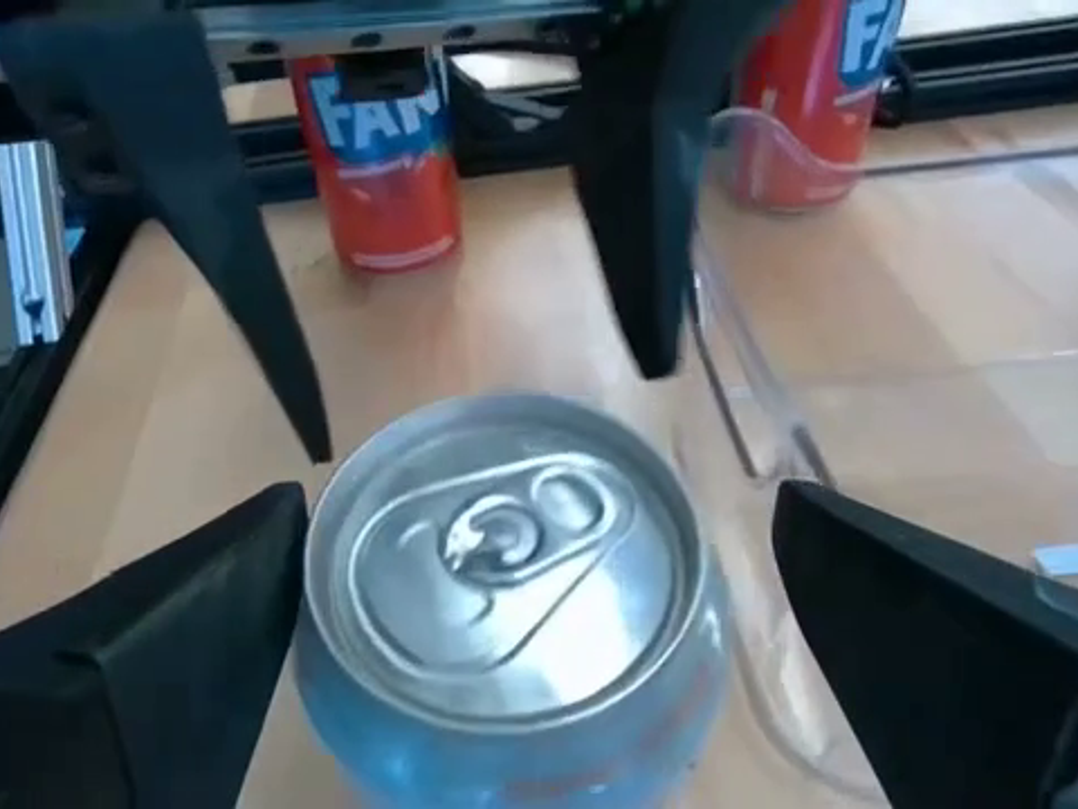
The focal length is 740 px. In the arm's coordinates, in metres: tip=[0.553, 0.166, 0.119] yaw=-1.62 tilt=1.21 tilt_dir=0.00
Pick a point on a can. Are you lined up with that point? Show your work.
Can: pixel (501, 571)
Going straight down, the gripper lands at: (552, 533)
Error right in the image: about -0.007 m
Error up in the image: about -0.011 m
Image right, in the arm's axes = (cos(yaw), sin(yaw)) = (cos(-1.62), sin(-1.62)) = (-0.049, -0.999)
Image up, in the arm's axes = (-sin(yaw), cos(yaw)) = (0.999, -0.049)
Move = error right * image right + error up * image up = -0.007 * (-0.049, -0.999) + (-0.011) * (0.999, -0.049) = (-0.011, 0.008) m
Target = tip + move = (0.553, 0.166) + (-0.011, 0.008) = (0.542, 0.174) m
Length of the move = sqrt((-0.011)^2 + 0.008^2) = 0.014 m
Lined up (within 0.02 m)? 0.014 < 0.02, so yes
